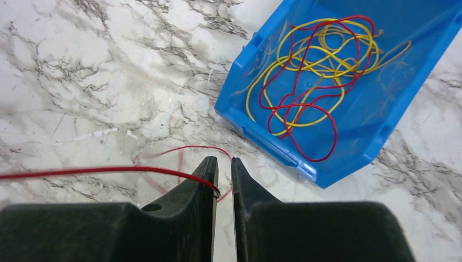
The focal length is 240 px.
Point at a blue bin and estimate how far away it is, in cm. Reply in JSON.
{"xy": [420, 21], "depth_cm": 26.6}
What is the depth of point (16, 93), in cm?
32.3
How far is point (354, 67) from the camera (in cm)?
31.6
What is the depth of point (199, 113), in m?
0.322
